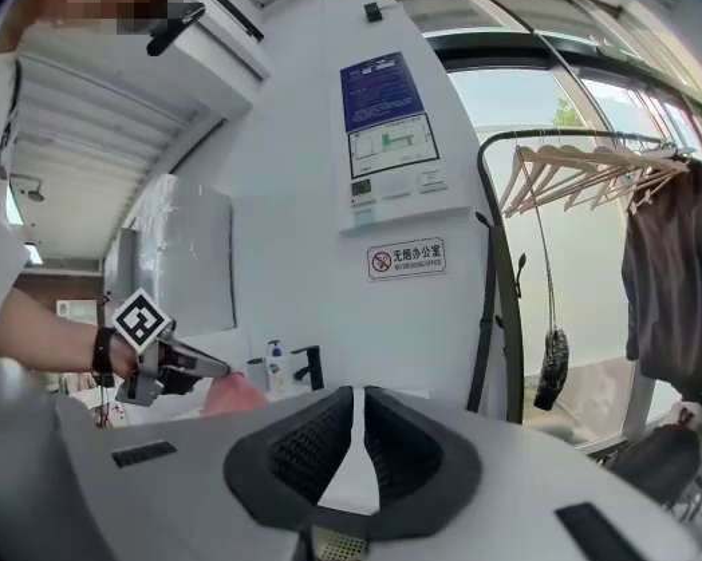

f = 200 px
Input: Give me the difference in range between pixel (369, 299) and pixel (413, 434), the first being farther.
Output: By about 60.5 centimetres.
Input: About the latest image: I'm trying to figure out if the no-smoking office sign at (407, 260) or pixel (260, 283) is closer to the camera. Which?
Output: That would be the no-smoking office sign at (407, 260).
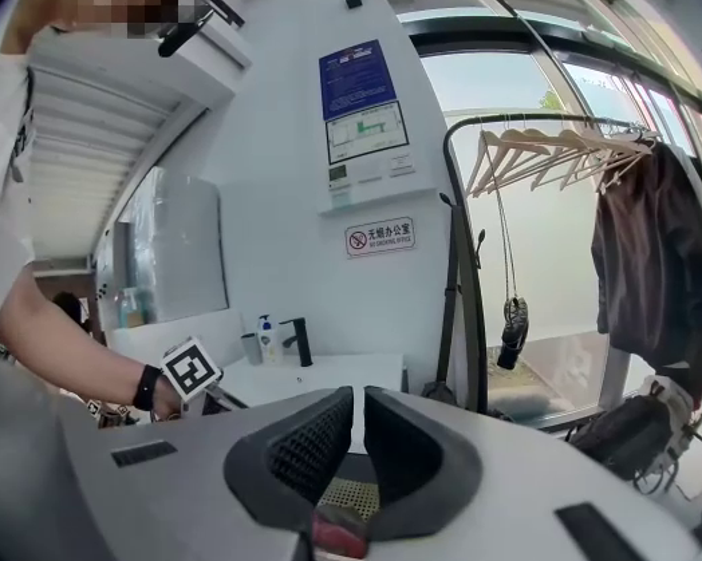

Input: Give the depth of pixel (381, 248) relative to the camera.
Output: The depth is 70.8 centimetres.
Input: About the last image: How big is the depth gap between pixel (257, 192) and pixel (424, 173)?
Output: Looks like 28.6 centimetres.
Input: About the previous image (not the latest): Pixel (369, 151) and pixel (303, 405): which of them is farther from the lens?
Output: It would be pixel (369, 151).
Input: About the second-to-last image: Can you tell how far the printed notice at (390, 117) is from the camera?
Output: Roughly 62.8 centimetres from the viewpoint.
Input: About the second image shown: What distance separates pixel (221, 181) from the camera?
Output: 97.9 centimetres.
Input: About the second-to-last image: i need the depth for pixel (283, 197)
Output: About 83.7 centimetres from the camera.
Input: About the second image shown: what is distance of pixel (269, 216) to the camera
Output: 86.4 centimetres from the camera.
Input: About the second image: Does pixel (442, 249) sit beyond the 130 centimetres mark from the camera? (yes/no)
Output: no
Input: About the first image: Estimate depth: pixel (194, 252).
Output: Approximately 75.9 centimetres.
